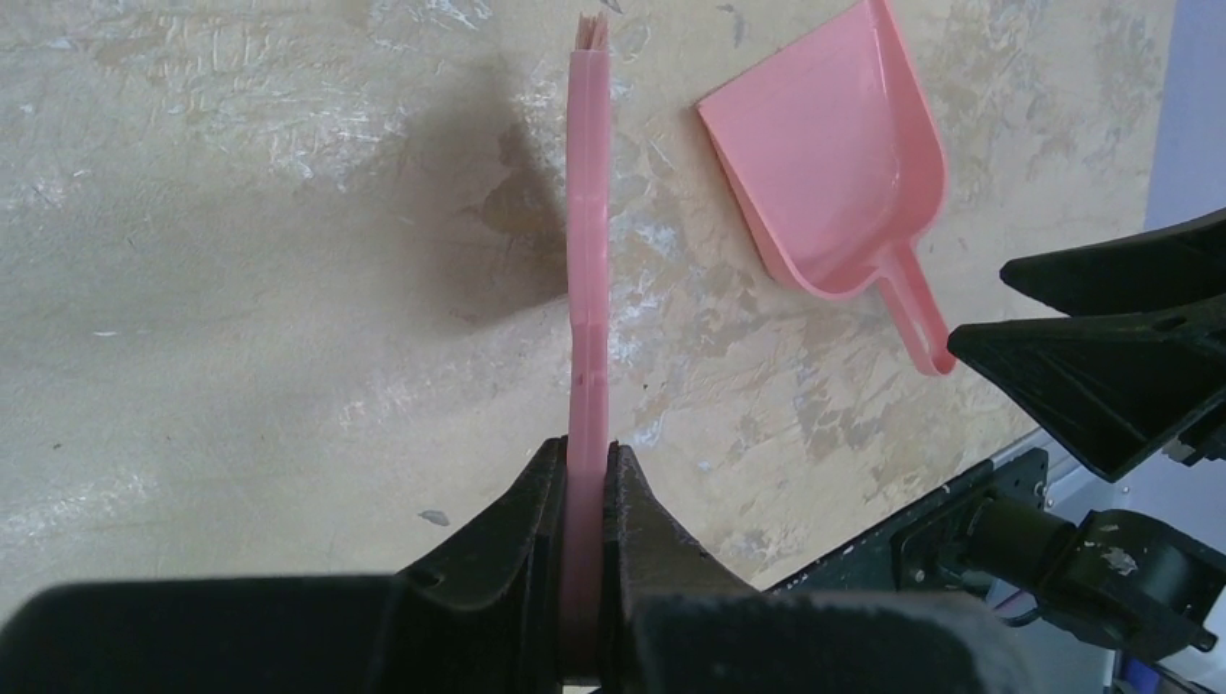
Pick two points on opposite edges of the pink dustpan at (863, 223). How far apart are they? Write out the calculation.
True size ≈ 20.3 cm
Opposite edges: (788, 46), (928, 373)
Apparent size = √((928 − 788)² + (373 − 46)²) = 356 px
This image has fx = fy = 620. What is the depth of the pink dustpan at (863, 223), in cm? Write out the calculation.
Depth = focal length × true size / apparent size = 620 × 20.3 / 356 = 35.4 cm
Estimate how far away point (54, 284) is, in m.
0.193
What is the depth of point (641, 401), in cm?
32.0
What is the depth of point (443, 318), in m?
0.259
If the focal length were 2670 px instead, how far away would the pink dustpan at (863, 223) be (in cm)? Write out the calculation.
Depth = focal length × true size / apparent size = 2670 × 20.3 / 356 = 152.2 cm
